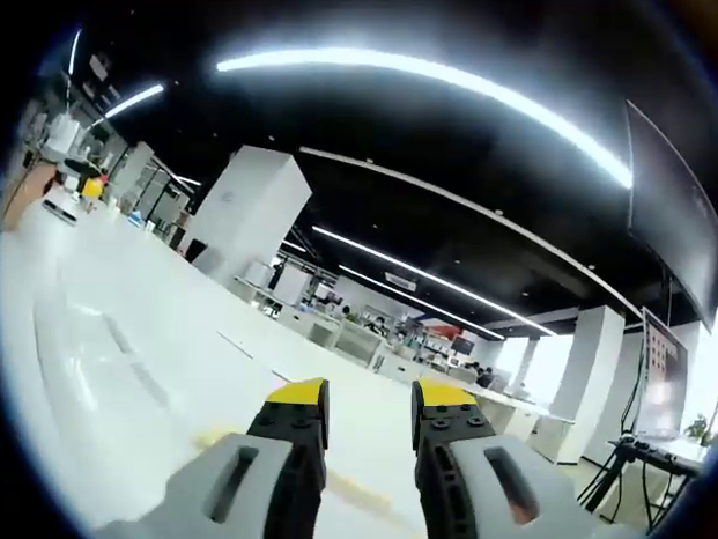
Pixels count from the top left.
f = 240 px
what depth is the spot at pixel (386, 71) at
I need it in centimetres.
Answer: I'd say 158.7 centimetres.
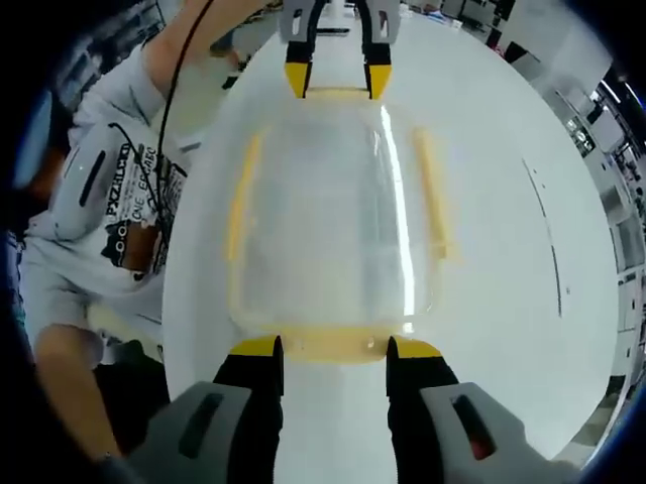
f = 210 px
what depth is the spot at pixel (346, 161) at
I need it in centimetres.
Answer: I'd say 22.6 centimetres.
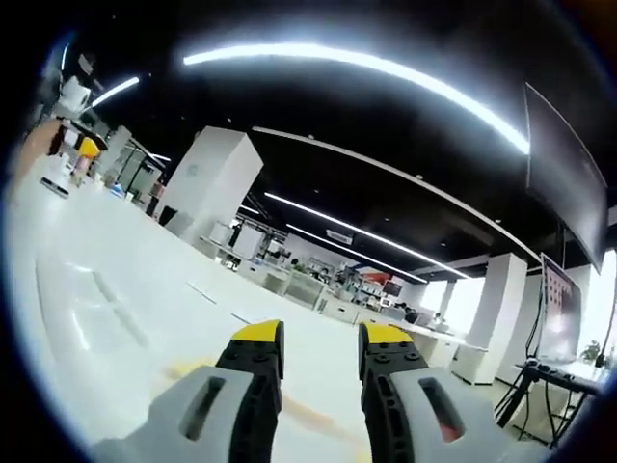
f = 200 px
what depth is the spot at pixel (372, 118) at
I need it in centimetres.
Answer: I'd say 205.0 centimetres.
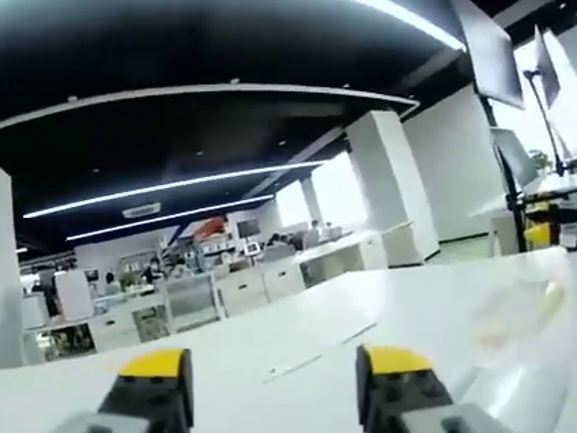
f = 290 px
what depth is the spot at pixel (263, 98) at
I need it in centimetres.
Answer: I'd say 330.8 centimetres.
